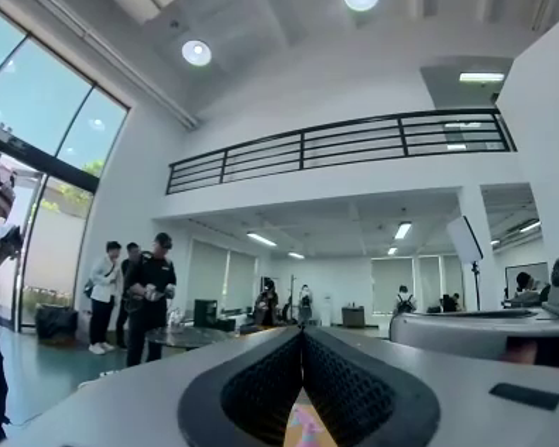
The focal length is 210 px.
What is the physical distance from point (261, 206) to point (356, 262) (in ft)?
11.875

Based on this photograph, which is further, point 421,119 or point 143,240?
point 143,240

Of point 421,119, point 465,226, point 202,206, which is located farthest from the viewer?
point 202,206

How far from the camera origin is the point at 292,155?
2855mm

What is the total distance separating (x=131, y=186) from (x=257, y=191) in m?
2.294

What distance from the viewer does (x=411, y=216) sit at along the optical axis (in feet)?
10.101

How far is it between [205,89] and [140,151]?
1966mm

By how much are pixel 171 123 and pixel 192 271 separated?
3112 mm

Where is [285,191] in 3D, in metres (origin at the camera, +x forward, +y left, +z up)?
(2.551, -0.074, 0.392)

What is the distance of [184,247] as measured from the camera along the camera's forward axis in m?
4.204

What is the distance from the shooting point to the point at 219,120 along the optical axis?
150.62 inches

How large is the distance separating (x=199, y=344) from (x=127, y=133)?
3625 millimetres

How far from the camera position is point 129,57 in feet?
9.036

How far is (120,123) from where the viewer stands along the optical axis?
3189 millimetres

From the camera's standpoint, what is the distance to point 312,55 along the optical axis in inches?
124.86

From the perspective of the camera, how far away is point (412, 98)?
2.371 meters

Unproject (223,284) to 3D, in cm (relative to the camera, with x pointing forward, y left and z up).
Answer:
(526.4, 142.4, -153.2)

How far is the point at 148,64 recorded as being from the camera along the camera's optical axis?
312.0 centimetres

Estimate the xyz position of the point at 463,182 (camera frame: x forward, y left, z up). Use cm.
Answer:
(171.5, -187.9, 43.3)

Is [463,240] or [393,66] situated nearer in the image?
[463,240]

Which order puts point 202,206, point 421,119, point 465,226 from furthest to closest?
point 202,206, point 421,119, point 465,226

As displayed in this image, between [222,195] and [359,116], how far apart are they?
7.237ft

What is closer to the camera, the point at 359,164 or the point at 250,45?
the point at 359,164
